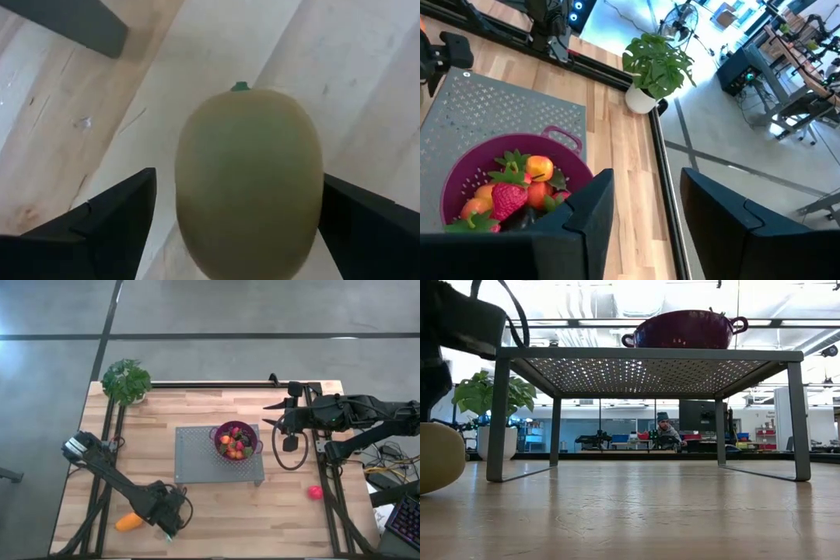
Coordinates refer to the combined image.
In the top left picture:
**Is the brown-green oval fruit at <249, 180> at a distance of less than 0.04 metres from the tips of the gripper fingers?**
Yes

